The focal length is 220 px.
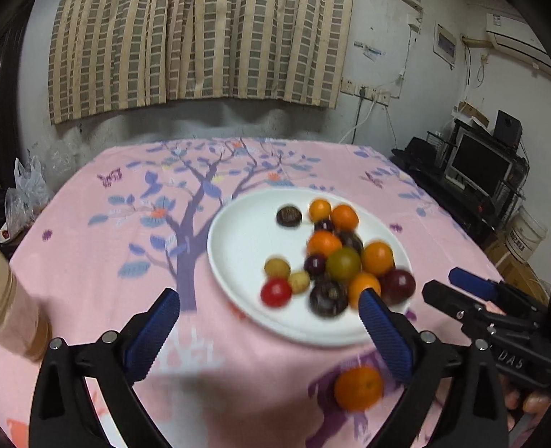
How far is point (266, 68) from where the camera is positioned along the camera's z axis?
2.545 feet

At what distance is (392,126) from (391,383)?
138.8 cm

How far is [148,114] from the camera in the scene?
2.704 ft

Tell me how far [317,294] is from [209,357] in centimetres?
11.8

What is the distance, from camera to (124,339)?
61 mm

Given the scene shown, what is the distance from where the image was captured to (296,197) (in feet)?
1.15

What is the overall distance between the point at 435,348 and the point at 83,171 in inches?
24.89

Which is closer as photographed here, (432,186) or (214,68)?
(214,68)

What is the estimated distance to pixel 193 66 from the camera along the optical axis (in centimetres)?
70.3

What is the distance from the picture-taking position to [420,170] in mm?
1014

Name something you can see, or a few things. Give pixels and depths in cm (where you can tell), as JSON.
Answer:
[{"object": "plastic bag", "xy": [27, 198]}, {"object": "white plate", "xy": [243, 241], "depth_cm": 27.8}, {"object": "red tomato", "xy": [276, 292], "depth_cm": 19.8}, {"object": "monitor", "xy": [484, 169]}]

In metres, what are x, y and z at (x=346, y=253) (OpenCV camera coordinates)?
(0.072, 0.030, 0.215)

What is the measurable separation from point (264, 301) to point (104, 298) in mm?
180

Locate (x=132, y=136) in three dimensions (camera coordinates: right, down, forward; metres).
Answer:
(-0.697, -0.436, 0.858)

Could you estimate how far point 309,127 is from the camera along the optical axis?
107.1 cm

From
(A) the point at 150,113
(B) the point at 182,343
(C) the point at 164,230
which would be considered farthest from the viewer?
(A) the point at 150,113

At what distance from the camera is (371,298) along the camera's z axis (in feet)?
0.32

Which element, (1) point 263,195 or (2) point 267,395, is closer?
(2) point 267,395
